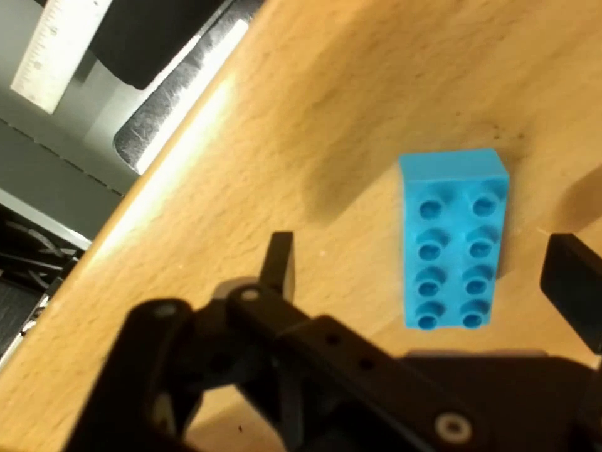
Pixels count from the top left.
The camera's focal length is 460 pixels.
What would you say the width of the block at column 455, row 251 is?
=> 0.032 m.
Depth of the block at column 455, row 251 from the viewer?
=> 0.153 m.
